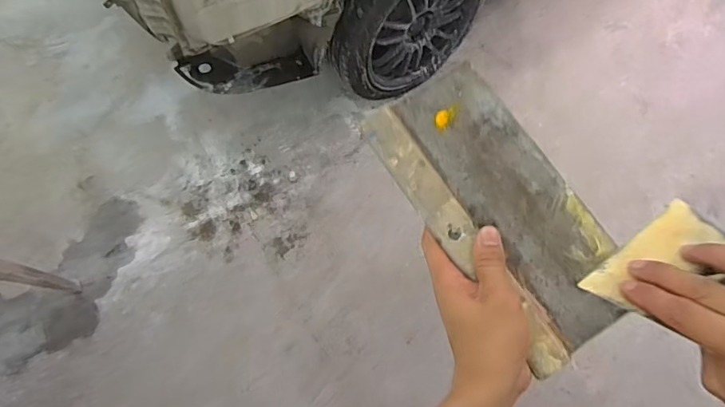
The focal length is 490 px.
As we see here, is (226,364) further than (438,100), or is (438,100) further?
(226,364)

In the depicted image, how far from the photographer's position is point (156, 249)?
164.6cm

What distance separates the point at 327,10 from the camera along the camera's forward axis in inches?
53.01

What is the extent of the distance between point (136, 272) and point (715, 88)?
90.61 inches

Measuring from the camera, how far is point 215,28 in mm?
1229

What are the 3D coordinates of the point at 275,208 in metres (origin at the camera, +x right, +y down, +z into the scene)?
(-0.306, 0.018, 1.704)

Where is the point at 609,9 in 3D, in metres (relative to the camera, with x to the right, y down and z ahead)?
(1.090, -0.854, 2.149)

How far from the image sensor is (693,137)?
182.9 centimetres

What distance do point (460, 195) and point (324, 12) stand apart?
1100 mm

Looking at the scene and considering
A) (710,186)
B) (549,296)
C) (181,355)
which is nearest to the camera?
(549,296)

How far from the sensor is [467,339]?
349mm

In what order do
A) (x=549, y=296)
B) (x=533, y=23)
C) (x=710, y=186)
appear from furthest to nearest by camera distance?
(x=533, y=23)
(x=710, y=186)
(x=549, y=296)

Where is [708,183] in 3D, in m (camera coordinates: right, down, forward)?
(1.248, -0.071, 1.757)

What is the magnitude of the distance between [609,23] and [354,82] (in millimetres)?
1259

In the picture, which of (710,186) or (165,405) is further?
(710,186)

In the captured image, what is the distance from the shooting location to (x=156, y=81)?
6.088 ft

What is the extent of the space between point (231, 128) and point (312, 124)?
1.049 ft

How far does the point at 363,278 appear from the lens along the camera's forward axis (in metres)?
1.599

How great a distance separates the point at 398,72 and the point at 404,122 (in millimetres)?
1438

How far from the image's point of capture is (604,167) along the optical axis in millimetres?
1817

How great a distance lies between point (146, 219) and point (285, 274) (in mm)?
532

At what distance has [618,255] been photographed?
38.8 cm

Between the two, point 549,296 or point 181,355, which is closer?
point 549,296
